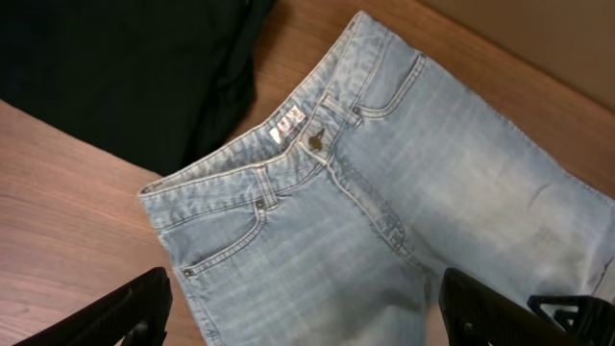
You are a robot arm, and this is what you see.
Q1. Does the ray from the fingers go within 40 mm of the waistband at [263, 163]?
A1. no

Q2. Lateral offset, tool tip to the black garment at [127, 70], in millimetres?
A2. 170 mm left

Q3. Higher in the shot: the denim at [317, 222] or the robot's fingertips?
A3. the denim at [317, 222]

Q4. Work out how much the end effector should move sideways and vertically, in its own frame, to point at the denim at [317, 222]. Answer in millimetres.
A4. 10 mm right; 124 mm down

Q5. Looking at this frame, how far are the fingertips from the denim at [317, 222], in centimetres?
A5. around 24.4 cm

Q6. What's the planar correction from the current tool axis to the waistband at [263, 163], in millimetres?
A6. 41 mm left; 48 mm down

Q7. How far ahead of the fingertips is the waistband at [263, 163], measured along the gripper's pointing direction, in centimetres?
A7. around 19.5 cm

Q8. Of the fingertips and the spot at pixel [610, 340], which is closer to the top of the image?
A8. the fingertips

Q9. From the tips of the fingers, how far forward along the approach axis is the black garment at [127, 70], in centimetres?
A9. around 23.3 cm

